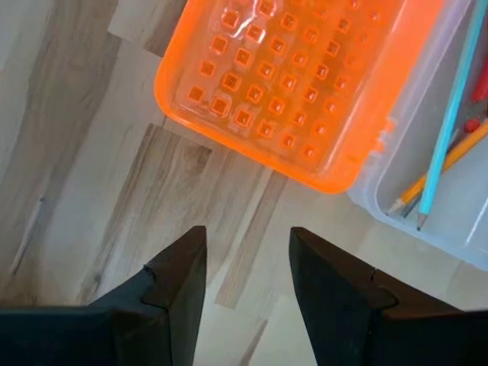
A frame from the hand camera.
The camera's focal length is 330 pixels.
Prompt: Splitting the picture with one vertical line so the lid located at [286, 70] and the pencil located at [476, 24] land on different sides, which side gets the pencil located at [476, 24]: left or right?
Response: right

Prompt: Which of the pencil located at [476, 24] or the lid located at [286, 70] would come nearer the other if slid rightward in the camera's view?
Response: the lid

